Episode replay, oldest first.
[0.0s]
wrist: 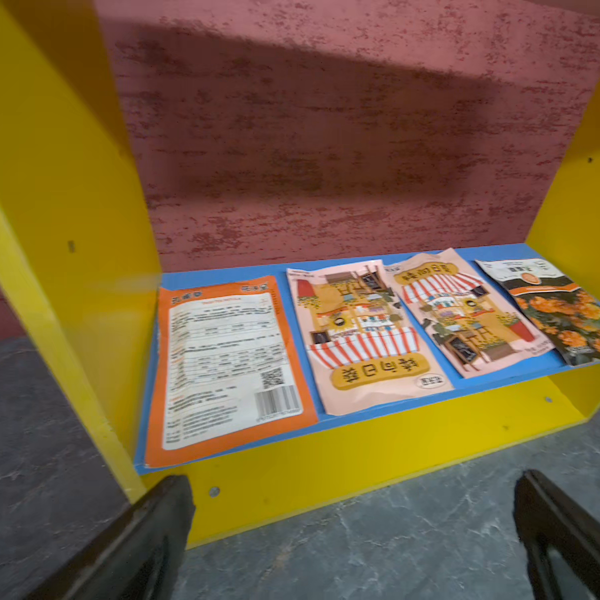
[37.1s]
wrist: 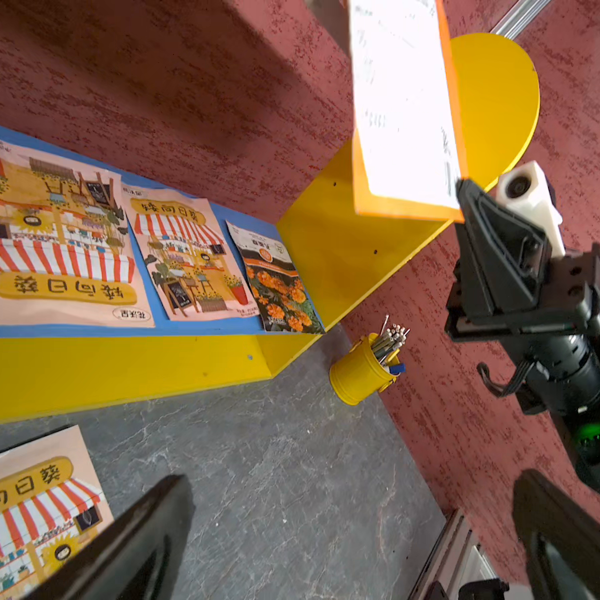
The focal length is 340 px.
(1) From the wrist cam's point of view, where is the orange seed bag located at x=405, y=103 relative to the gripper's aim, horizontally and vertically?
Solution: right: 2.7 cm, then up: 9.3 cm
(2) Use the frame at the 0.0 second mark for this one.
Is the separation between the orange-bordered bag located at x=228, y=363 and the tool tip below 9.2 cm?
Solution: no
